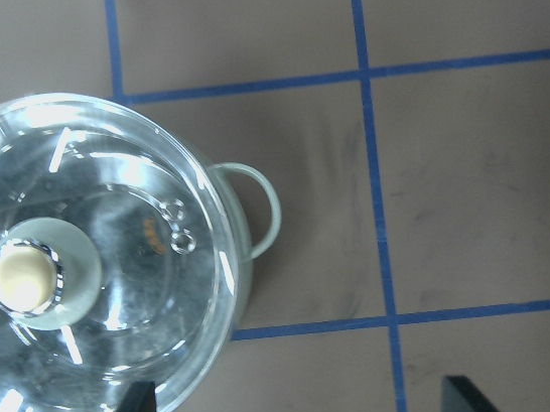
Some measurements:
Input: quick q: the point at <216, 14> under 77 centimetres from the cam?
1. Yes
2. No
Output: 1
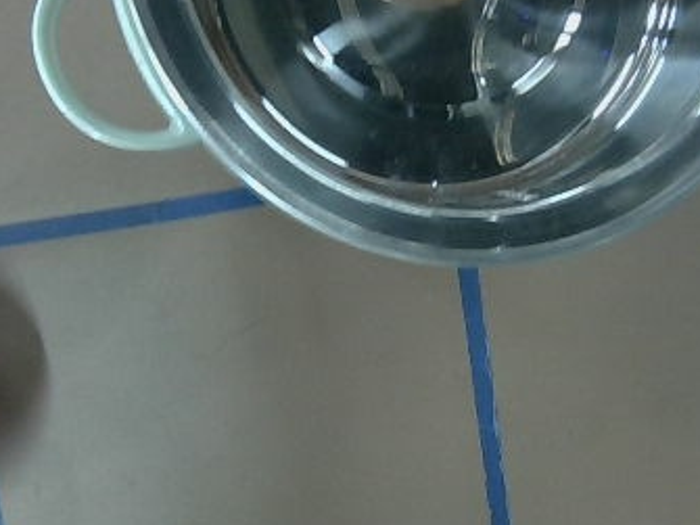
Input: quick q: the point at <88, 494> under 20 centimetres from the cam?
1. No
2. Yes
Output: 1
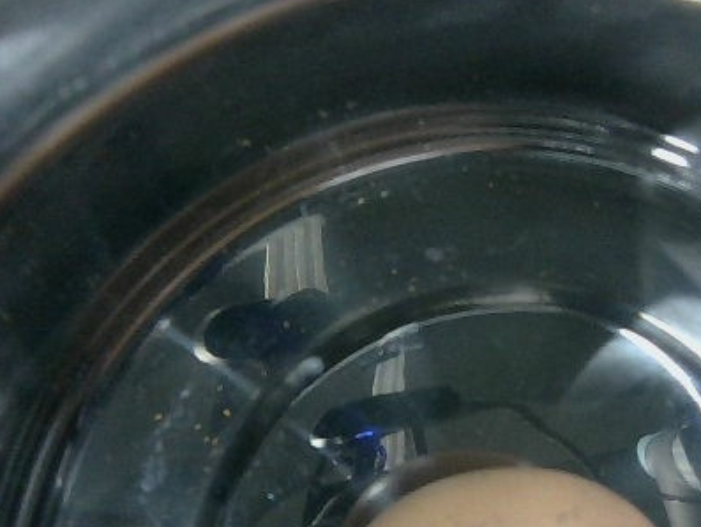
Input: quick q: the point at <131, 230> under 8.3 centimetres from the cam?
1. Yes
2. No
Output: 2
